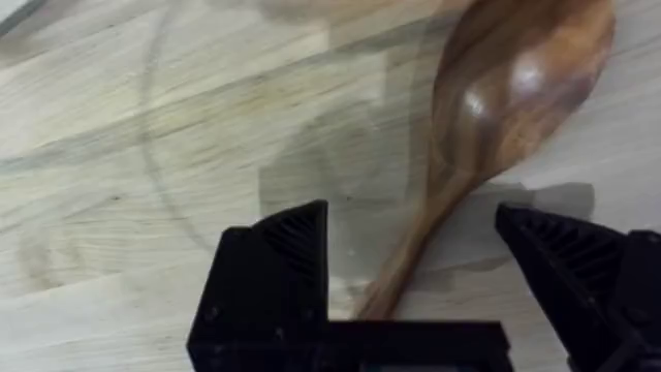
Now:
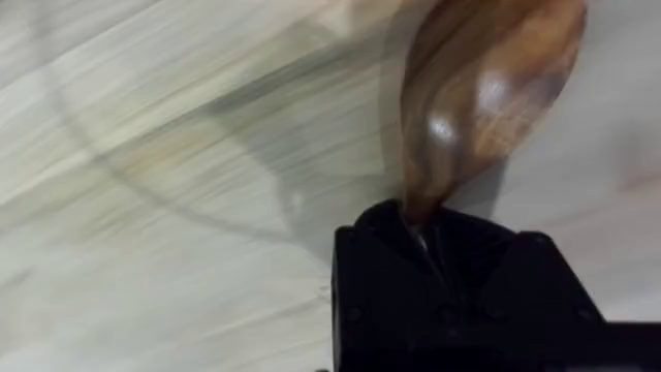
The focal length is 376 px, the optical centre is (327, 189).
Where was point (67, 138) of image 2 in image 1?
[226, 52]
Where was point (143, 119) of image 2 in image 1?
[300, 44]
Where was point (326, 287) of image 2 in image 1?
hidden
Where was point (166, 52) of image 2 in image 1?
out of view
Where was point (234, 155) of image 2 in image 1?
[373, 95]
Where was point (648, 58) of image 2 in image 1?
out of view
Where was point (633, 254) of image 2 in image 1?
out of view
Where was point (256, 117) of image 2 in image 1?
[406, 59]
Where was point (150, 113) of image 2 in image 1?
[309, 39]
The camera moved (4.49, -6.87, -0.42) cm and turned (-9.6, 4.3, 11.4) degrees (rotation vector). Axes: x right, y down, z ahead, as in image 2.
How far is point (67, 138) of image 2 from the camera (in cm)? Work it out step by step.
In image 1: (226, 52)
Lens distortion: small
Corrected for the turn = (226, 52) rotated by (9.6, -4.3, -11.4) degrees = (151, 0)
Parallax in y = 0 - 138 = -138 px
Pixels from centre = 0 - 189 = -189 px
Depth = (focal length × move down - pixels from centre × move ahead) / parallax = (376 × (-6.87) - (-189) × (-0.42)) / (-138) = (-2583.12 - 79.38) / (-138) = -2662.5 / (-138) = 19.3 cm
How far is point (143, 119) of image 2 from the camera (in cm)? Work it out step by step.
In image 1: (300, 44)
Lens distortion: small
Corrected for the turn = (300, 44) rotated by (9.6, -4.3, -11.4) degrees = (230, -24)
Parallax in y = -24 - 119 = -143 px
Pixels from centre = -24 - 189 = -213 px
Depth = (focal length × move down - pixels from centre × move ahead) / parallax = (376 × (-6.87) - (-213) × (-0.42)) / (-143) = (-2583.12 - 89.46) / (-143) = -2672.58 / (-143) = 18.7 cm
